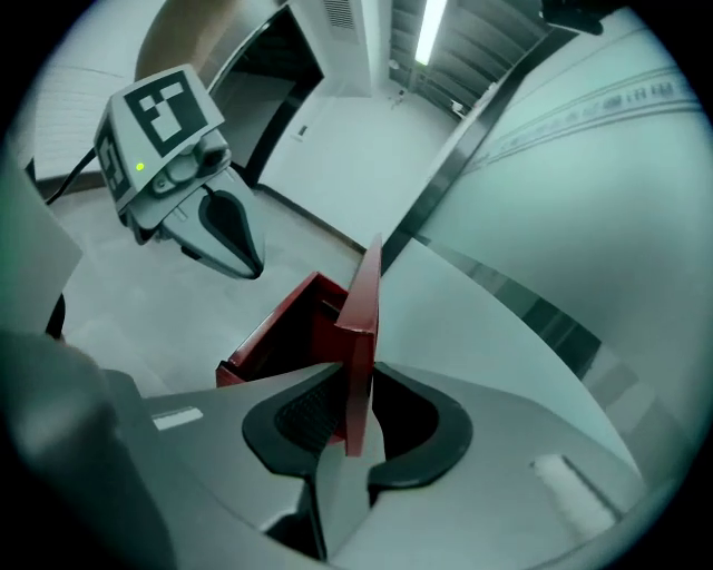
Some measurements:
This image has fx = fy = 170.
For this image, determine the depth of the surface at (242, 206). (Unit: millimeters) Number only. 141
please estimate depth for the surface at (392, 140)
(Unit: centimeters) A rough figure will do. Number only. 258
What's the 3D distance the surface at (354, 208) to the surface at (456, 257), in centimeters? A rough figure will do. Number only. 303
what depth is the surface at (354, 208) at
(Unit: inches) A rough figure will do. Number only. 123
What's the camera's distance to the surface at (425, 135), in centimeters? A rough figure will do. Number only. 245
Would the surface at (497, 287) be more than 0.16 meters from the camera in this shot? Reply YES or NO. YES.
